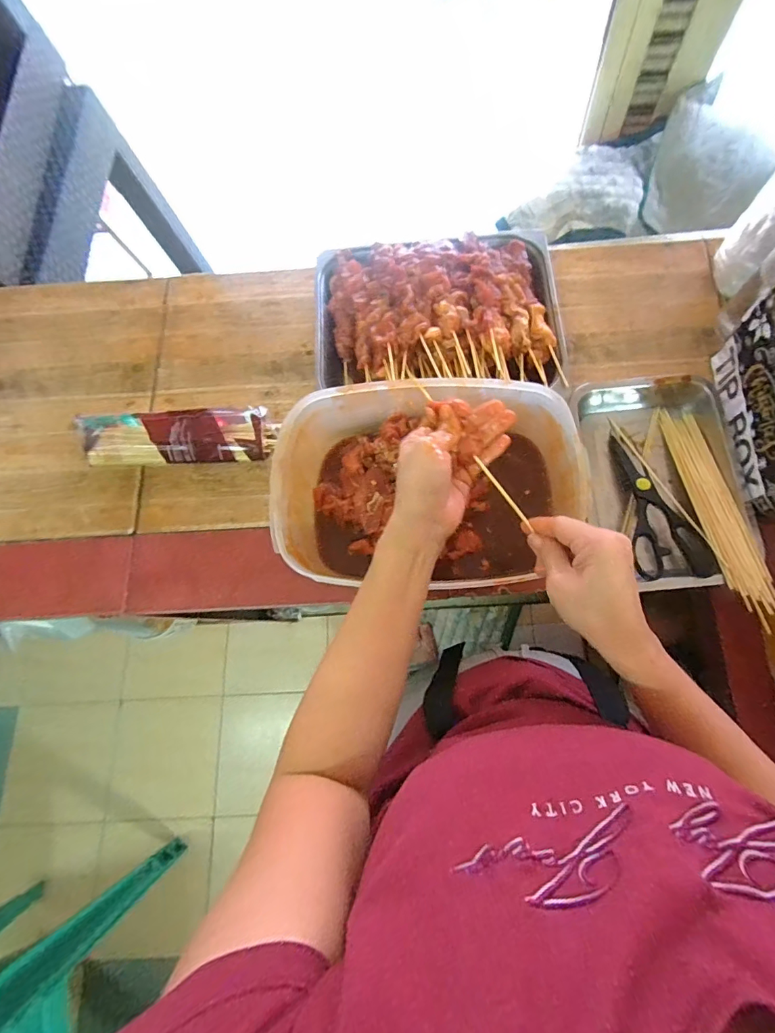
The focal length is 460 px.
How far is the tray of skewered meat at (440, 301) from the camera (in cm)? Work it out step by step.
Edges: (318, 317), (560, 315)
True size ≈ 32.2 cm
Size in pixels = sqrt((560 - 318)^2 + (317 - 315)^2) = 242 px
Depth = focal length * true size / size in pixels = 460 * 32.2 / 242 = 61.2 cm
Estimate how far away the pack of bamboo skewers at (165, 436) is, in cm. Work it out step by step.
Edges: (80, 438), (279, 428)
True size ≈ 26.3 cm
Size in pixels = sqrt((279 - 80)^2 + (438 - 428)^2) = 199 px
Depth = focal length * true size / size in pixels = 460 * 26.3 / 199 = 60.8 cm
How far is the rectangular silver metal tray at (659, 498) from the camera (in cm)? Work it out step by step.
Edges: (633, 379), (699, 587)
True size ≈ 27.2 cm
Size in pixels = sqrt((699 - 633)^2 + (587 - 379)^2) = 218 px
Depth = focal length * true size / size in pixels = 460 * 27.2 / 218 = 57.4 cm
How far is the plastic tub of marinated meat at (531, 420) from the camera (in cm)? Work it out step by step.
Edges: (268, 484), (590, 484)
True size ≈ 36.9 cm
Size in pixels = 590 - 268 = 322 px
Depth = focal length * true size / size in pixels = 460 * 36.9 / 322 = 52.7 cm
